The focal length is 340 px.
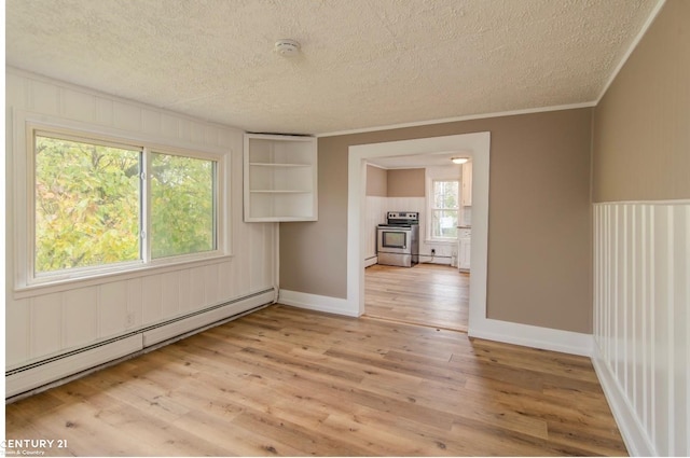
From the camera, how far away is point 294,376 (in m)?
2.75

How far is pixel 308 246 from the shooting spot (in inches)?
182

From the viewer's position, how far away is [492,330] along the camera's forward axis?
11.5ft

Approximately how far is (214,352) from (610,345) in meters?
3.20

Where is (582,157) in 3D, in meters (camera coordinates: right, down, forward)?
(2.13, -0.64, 3.07)

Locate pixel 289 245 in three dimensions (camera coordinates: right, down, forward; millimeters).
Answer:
(-773, 225, 4773)

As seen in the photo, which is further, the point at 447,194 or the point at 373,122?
the point at 447,194

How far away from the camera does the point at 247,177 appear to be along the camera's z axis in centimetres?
424

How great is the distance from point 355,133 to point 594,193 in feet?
8.28

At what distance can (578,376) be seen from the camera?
274 centimetres

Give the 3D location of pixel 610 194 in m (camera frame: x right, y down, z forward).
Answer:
(1.86, -0.24, 2.40)

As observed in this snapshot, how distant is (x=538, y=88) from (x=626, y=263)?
1.48 m

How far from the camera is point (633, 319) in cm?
188

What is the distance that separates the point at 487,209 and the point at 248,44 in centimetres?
265

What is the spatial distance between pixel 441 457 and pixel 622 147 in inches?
84.6

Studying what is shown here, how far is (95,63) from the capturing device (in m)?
2.26

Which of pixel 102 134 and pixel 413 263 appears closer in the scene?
pixel 102 134

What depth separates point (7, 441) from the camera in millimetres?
1946

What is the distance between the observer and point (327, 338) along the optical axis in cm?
353

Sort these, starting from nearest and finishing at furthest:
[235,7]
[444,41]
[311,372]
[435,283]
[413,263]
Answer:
[235,7], [444,41], [311,372], [435,283], [413,263]

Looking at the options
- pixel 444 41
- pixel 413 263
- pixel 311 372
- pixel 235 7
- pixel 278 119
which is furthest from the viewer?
pixel 413 263

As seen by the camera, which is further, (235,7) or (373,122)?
(373,122)

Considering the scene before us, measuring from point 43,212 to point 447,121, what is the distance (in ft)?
11.9
